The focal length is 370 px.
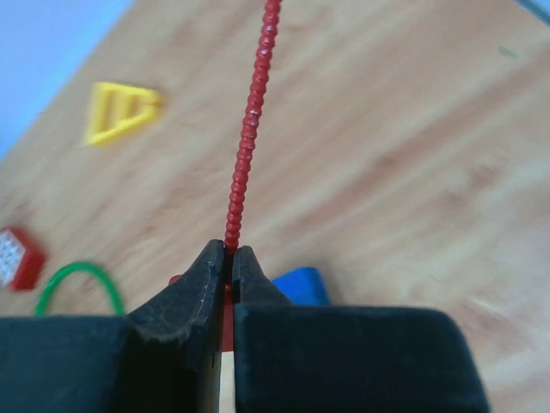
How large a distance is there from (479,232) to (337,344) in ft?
0.945

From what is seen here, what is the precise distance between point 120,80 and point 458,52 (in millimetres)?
424

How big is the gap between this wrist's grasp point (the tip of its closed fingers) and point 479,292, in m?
0.213

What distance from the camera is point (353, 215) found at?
1.073ft

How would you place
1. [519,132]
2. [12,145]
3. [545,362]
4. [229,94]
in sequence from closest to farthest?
[545,362] < [519,132] < [229,94] < [12,145]

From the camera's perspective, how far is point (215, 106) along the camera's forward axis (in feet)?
1.374

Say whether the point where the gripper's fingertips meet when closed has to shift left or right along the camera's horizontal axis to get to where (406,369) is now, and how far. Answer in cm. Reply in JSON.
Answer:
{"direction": "right", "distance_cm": 2.9}

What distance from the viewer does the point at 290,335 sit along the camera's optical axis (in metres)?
0.033

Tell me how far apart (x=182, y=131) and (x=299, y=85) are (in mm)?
154

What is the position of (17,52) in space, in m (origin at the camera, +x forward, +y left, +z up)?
(0.534, 0.399, 0.239)

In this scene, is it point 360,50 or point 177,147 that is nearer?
point 360,50

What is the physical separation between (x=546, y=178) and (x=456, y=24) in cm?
14.2

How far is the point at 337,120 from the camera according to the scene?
1.139 feet

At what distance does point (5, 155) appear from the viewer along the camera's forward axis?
0.639 m

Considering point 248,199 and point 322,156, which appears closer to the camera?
point 322,156

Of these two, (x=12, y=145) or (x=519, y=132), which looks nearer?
(x=519, y=132)

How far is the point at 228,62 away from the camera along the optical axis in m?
0.421

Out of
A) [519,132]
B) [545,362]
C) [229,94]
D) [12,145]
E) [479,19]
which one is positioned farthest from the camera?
[12,145]

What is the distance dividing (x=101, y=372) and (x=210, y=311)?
0.051 metres

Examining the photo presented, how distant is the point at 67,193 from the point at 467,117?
20.40 inches

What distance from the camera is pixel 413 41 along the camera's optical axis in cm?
32.6

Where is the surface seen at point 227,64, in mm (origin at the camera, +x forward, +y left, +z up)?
(420, 56, 164)

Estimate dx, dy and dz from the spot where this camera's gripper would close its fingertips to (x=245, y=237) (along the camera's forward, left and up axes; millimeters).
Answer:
(226, 13, -15)

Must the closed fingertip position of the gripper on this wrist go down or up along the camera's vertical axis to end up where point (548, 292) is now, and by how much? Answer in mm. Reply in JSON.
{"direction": "down", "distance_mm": 40}

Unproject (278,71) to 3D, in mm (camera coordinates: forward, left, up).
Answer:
(386, -2, 141)

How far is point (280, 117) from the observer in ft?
1.235

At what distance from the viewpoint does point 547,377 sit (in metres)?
0.252
